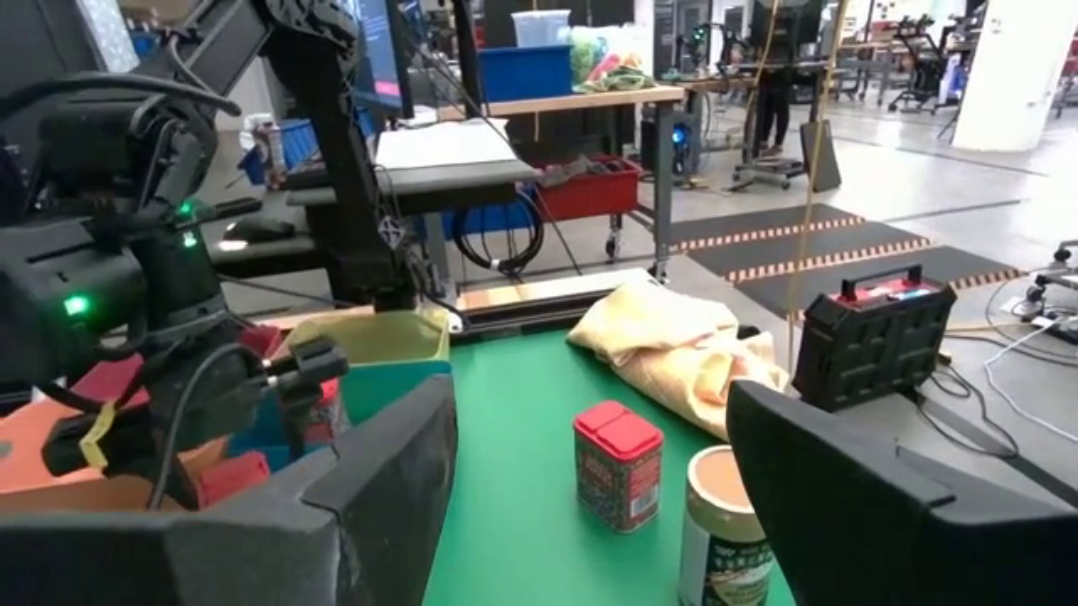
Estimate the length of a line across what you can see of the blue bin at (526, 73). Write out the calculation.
Actual size: about 19.5 cm
Edges: (524, 48), (528, 98)
Size in pixels = sqrt((528 - 524)^2 + (98 - 48)^2) = 50 px
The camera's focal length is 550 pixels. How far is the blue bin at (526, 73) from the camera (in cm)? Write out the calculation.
Distance = focal length * actual size / size in pixels = 550 * 19.5 / 50 = 214.5 cm
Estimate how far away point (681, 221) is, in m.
3.910
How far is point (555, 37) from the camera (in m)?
2.312
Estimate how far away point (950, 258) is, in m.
3.065
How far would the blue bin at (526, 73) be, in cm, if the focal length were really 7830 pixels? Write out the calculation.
Distance = focal length * actual size / size in pixels = 7830 * 19.5 / 50 = 3053.7 cm
